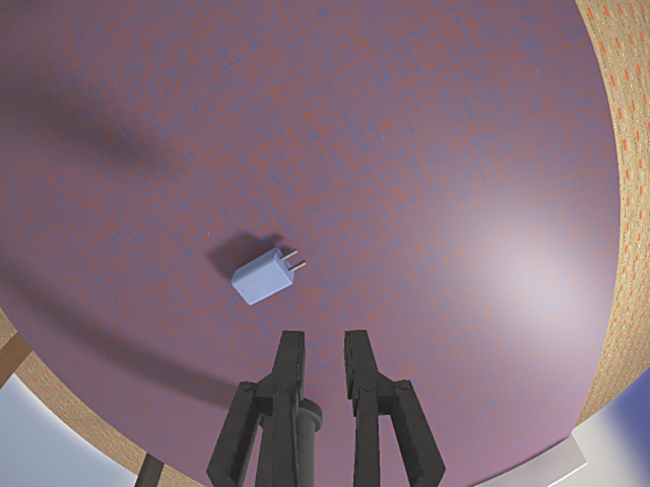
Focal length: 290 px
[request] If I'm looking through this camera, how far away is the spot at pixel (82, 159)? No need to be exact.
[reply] It's 21 cm away.
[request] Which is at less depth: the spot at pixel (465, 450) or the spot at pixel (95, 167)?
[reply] That's the spot at pixel (95, 167).
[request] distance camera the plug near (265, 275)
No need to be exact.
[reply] That's 23 cm.
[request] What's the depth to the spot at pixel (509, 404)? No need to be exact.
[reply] I'd estimate 38 cm.
